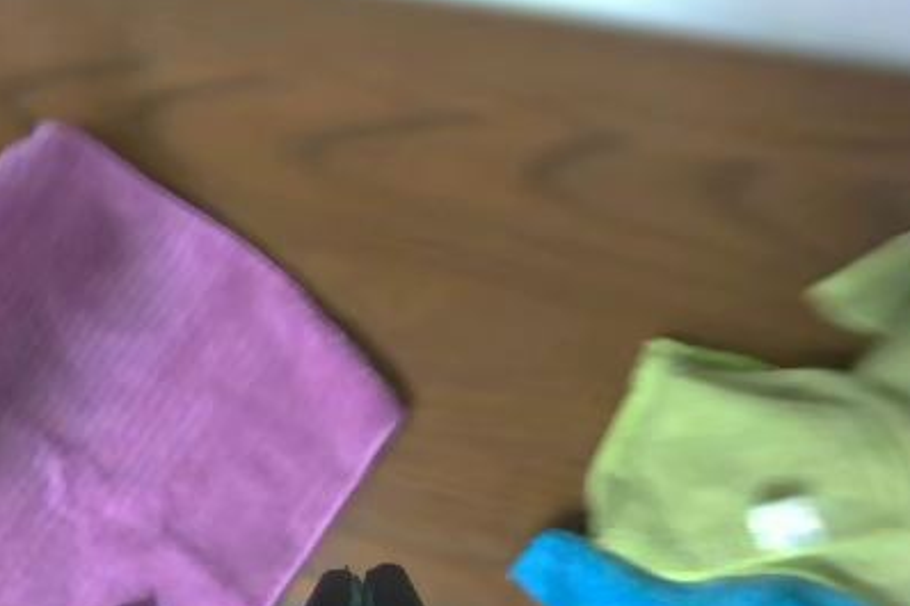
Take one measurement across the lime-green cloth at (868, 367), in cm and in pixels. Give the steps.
True size ≈ 16.1 cm
Opposite edges: (809, 577), (906, 236)
Size in the image = √((906 - 809)² + (577 - 236)²) = 355 px
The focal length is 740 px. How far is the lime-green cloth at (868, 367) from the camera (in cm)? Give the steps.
Depth = focal length × true size / size in the image = 740 × 16.1 / 355 = 33.6 cm
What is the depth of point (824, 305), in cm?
37.1
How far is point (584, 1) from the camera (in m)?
0.414
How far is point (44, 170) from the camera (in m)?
0.446
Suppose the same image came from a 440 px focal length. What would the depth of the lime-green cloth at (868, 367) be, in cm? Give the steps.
Depth = focal length × true size / size in the image = 440 × 16.1 / 355 = 20.0 cm
